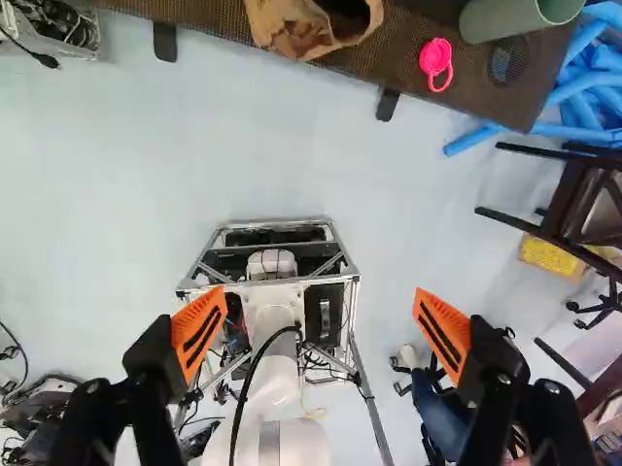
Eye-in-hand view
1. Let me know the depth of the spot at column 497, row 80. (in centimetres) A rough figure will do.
46 centimetres
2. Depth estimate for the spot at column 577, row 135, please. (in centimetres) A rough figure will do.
103 centimetres
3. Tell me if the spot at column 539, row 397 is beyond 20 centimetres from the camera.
no
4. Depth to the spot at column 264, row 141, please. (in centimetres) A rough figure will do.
103 centimetres
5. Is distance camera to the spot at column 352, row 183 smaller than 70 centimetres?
no
